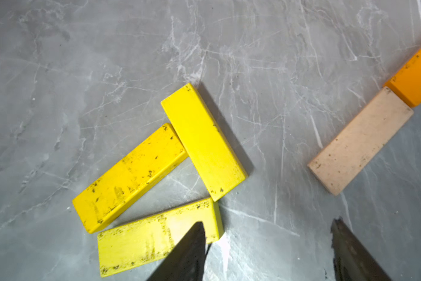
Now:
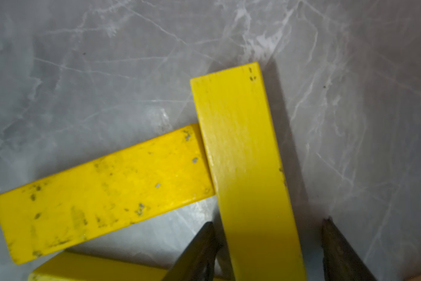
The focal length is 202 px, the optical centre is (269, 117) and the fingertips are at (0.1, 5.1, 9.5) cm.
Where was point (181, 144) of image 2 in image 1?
[163, 133]
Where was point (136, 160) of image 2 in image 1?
[142, 149]
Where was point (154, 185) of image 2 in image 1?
[154, 158]
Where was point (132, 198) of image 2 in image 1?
[145, 170]
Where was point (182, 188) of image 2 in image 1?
[169, 154]
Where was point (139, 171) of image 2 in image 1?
[145, 154]
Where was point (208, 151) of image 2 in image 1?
[177, 131]
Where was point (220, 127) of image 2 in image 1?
[180, 118]
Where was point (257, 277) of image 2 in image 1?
[219, 184]
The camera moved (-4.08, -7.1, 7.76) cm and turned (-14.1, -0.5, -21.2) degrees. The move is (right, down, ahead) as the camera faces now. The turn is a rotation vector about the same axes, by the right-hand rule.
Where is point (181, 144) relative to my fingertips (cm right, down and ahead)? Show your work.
Same point in image 1: (163, 133)
Lens distortion: small
With the camera's turn undone = (163, 133) rotated by (14.1, 0.5, 21.2) degrees = (172, 43)
Disparity in y = 43 - 144 = -101 px
Pixels from centre = 43 - 117 = -74 px
Depth = (focal length * move down - pixels from centre * move ahead) / disparity = (202 * (-7.1) - (-74) * 7.76) / (-101) = (-1434.2 - (-574.24)) / (-101) = -859.96 / (-101) = 8.5 cm
Right of the camera = (x - centre x) * depth / focal length = (181 - 269) * 8.5 / 202 = -3.7 cm
Down from the camera = (y - centre y) * depth / focal length = (144 - 117) * 8.5 / 202 = 1.1 cm
From the fingertips = (right, down, depth) - fingertips = (-3.7, 1.1, 8.5) - (0.1, 5.1, 9.5) = (-3.8, -4.0, -1.0) cm
Would closing now pinch that exact spot? no
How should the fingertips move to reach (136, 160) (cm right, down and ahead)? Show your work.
Same point in image 1: (142, 149)
Lens distortion: small
With the camera's turn undone = (142, 149) rotated by (14.1, 0.5, 21.2) degrees = (148, 52)
Disparity in y = 52 - 160 = -108 px
Pixels from centre = 52 - 117 = -65 px
Depth = (focal length * move down - pixels from centre * move ahead) / disparity = (202 * (-7.1) - (-65) * 7.76) / (-108) = (-1434.2 - (-504.4)) / (-108) = -929.8 / (-108) = 8.6 cm
Right of the camera = (x - centre x) * depth / focal length = (136 - 269) * 8.6 / 202 = -5.7 cm
Down from the camera = (y - centre y) * depth / focal length = (160 - 117) * 8.6 / 202 = 1.8 cm
From the fingertips = (right, down, depth) - fingertips = (-5.7, 1.8, 8.6) - (0.1, 5.1, 9.5) = (-5.8, -3.3, -0.9) cm
Would closing now pinch that exact spot? no
